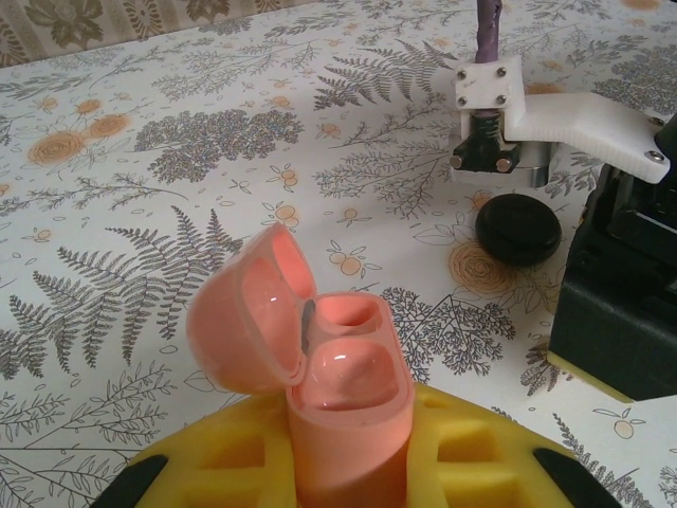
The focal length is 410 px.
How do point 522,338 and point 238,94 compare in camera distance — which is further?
point 238,94

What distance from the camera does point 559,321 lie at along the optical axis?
0.157m

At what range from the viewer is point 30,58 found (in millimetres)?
436

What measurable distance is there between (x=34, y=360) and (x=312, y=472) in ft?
0.706

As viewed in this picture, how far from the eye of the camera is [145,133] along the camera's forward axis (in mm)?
328

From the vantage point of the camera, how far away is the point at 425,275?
0.794ft

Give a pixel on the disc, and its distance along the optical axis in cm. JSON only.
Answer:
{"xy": [518, 229], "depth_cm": 23.7}

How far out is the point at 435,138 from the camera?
320mm

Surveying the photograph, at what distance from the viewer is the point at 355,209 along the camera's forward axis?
0.275m

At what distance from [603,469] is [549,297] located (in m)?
0.087

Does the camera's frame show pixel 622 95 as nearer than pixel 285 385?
No

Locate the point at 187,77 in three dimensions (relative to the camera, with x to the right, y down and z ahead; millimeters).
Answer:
(-143, -164, 380)

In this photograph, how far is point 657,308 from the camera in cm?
13.7

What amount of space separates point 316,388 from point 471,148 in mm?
128

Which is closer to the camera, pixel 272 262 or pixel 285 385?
pixel 285 385

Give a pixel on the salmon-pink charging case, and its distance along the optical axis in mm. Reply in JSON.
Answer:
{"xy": [349, 373], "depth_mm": 75}

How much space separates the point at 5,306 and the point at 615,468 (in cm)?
32.3

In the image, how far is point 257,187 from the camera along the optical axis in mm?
289

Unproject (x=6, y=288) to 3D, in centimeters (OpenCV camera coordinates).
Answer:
(-19.8, 2.0, 24.0)
